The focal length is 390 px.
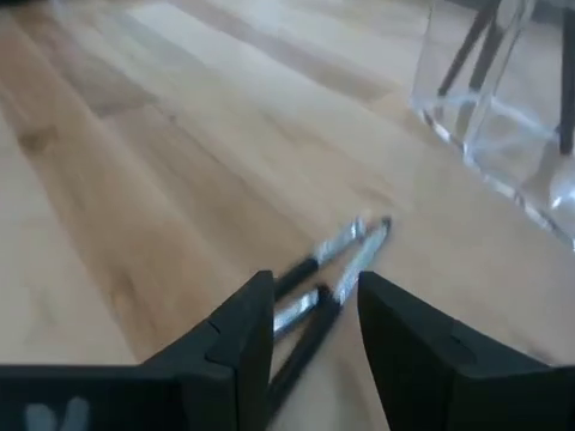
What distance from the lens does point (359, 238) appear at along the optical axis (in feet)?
0.536

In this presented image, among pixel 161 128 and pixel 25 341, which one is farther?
pixel 161 128

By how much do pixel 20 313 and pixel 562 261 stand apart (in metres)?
0.206

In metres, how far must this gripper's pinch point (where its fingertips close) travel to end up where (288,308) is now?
0.033

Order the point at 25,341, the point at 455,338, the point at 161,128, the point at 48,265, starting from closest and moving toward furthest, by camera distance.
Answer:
the point at 455,338, the point at 25,341, the point at 48,265, the point at 161,128

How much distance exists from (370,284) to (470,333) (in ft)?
0.097

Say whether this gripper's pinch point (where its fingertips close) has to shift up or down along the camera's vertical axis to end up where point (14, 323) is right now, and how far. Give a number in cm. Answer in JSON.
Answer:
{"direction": "down", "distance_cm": 1.9}

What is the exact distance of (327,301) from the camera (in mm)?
141

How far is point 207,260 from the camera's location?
0.154 meters

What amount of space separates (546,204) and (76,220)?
8.30 inches

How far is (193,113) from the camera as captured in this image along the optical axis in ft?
0.768

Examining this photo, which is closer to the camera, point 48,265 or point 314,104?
point 48,265

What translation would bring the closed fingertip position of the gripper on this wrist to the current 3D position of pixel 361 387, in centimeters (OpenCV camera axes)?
(1.5, 3.4, 1.0)

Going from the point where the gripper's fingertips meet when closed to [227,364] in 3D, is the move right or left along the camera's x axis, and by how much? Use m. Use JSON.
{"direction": "left", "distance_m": 0.017}

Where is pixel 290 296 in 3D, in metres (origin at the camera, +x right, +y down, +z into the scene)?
(0.001, 0.030, 0.143)

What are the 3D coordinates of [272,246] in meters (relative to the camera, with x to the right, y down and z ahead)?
(-0.006, 0.013, 0.160)

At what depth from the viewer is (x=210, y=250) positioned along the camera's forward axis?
0.157 metres

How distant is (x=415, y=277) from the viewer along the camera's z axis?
150 mm

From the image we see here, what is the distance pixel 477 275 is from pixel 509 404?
11.3 centimetres

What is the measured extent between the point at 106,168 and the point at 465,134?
0.627ft

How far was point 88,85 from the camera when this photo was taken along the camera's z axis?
25.8 centimetres

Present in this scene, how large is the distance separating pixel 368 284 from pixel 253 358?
0.039 meters

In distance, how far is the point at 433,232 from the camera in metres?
0.166

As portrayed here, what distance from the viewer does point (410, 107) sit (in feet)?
0.791

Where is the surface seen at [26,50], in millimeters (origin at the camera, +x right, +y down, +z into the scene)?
(-205, -129, 299)

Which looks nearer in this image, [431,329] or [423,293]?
[431,329]

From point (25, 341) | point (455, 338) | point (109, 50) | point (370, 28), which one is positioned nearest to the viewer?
point (455, 338)
